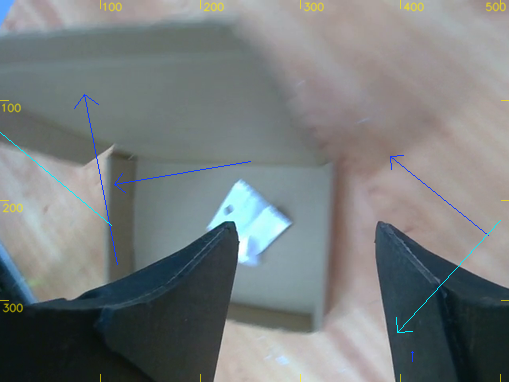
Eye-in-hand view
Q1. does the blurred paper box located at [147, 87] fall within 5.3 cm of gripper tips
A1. No

